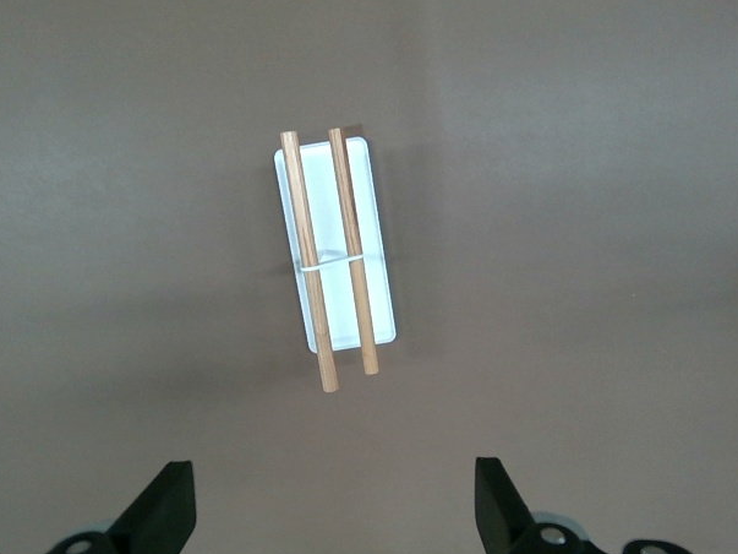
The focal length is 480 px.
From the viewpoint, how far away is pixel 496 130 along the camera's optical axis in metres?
0.541

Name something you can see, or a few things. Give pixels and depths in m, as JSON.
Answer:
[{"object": "rack", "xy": [334, 260], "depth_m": 0.458}]

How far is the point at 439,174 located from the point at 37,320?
0.507 metres

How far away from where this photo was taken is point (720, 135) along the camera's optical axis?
1.800ft

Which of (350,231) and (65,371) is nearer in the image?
(350,231)

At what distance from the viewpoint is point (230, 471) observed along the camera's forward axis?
597 millimetres

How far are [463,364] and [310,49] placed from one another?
404 millimetres

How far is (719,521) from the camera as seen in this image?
62.7 centimetres

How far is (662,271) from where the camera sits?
1.875 ft

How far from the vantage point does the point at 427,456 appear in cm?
60.2

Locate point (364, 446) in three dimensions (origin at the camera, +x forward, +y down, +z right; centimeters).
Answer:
(59.7, 21.6, -0.6)

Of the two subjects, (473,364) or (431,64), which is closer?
(431,64)

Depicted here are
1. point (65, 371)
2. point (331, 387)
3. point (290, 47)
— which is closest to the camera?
point (331, 387)

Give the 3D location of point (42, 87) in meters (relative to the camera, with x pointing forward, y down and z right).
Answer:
(0.521, -0.208, -0.359)

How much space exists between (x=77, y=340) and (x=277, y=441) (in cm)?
27.1

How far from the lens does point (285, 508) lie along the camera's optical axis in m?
0.607

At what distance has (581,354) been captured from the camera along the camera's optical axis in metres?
0.586

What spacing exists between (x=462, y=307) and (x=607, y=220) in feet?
0.654
